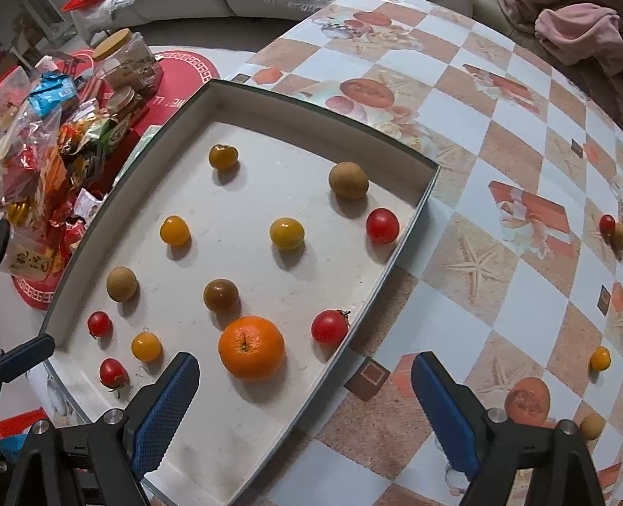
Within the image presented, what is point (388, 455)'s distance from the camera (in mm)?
152

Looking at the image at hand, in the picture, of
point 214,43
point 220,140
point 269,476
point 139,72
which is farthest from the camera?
point 214,43

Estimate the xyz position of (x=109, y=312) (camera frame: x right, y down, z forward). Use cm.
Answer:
(-16.6, 4.6, 19.2)

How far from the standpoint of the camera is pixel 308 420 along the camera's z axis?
165 mm

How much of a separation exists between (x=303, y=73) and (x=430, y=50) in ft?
0.529

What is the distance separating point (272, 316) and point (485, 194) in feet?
0.624

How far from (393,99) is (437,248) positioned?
0.148 meters

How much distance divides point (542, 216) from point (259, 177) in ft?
0.800

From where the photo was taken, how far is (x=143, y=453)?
0.058 meters

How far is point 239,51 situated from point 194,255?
1333 millimetres

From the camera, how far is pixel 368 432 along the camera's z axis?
15.9cm

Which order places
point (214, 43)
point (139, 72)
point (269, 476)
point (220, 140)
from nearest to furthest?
point (269, 476)
point (220, 140)
point (139, 72)
point (214, 43)

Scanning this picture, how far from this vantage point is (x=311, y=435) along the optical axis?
0.529 feet

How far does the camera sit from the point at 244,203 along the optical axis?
210 mm

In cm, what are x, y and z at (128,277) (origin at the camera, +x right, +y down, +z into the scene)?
(-13.4, 1.6, 18.2)

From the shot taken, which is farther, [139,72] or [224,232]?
[139,72]

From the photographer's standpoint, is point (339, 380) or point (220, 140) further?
point (220, 140)

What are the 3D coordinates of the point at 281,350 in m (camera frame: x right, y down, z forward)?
(-0.017, 0.054, 0.155)

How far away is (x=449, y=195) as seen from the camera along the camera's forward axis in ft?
0.669

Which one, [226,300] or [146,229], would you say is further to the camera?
[146,229]

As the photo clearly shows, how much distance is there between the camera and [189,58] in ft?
1.942

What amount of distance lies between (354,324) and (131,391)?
0.175m

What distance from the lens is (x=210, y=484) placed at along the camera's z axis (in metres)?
0.149
